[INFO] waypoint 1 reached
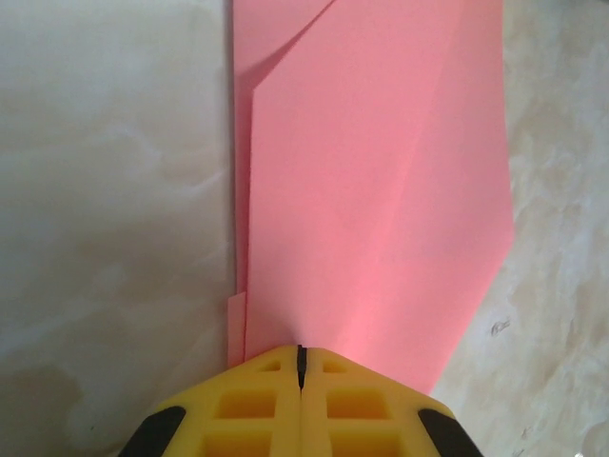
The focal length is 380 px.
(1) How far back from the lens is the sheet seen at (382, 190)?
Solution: approximately 101 millimeters
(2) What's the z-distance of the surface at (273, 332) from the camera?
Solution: approximately 88 millimeters
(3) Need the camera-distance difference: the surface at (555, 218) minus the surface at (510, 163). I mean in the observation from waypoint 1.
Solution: approximately 28 millimeters
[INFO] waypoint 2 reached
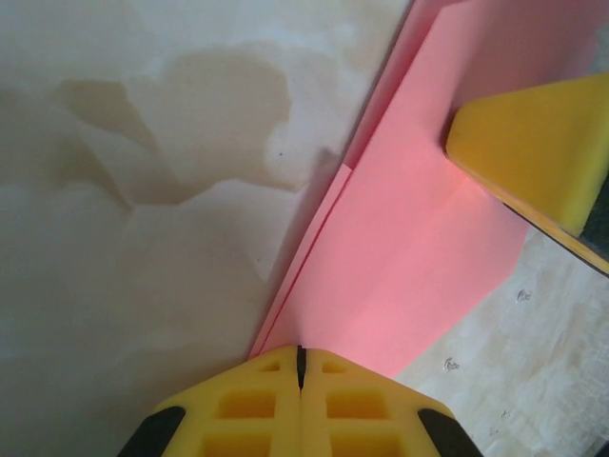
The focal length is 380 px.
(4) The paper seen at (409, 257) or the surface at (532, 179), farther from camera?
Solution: the paper seen at (409, 257)
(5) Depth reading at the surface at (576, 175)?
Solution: approximately 78 millimeters
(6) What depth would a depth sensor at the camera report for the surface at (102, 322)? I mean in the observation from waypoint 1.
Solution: approximately 69 millimeters
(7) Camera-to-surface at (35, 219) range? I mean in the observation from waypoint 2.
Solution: approximately 56 millimeters
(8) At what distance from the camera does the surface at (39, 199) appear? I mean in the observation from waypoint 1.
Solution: approximately 61 millimeters
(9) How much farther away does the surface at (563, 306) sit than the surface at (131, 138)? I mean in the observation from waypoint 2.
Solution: approximately 141 millimeters
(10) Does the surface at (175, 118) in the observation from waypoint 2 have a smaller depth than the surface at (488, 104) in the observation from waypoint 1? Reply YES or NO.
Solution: YES
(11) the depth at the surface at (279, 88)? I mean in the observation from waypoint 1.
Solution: approximately 81 millimeters
